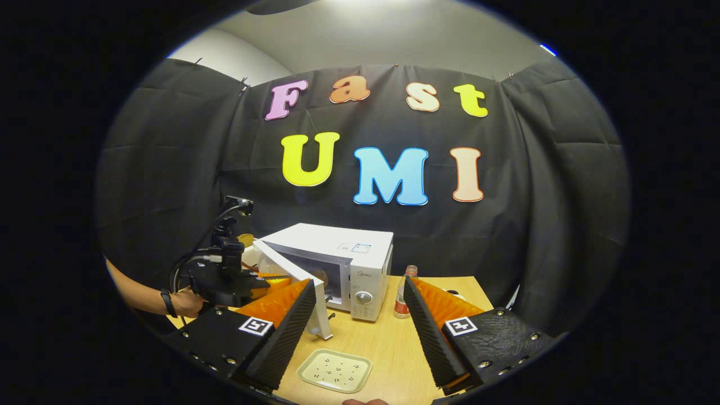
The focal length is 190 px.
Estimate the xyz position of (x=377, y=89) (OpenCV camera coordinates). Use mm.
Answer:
(87, -705, 760)

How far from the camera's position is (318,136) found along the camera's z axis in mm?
832

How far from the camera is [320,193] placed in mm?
847

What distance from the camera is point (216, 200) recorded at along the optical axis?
2.833ft

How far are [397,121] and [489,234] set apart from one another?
0.749 meters

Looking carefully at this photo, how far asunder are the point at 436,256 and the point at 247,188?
112.3 centimetres

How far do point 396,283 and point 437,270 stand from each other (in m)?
0.237

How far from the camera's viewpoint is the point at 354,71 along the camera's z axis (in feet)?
2.566

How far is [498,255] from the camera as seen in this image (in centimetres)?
66.1

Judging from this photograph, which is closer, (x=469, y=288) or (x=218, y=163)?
(x=469, y=288)

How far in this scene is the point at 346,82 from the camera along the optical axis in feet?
2.598

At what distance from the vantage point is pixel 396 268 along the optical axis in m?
0.786

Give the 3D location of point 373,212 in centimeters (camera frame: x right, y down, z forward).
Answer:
(5.5, 3.0, 79.8)

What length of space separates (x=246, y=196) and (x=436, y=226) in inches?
41.75

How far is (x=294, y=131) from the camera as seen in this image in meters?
0.860

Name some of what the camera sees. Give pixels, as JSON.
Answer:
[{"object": "wooden table", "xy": [388, 343]}, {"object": "pale rectangular food tray", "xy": [334, 370]}]

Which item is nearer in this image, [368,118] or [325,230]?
[325,230]
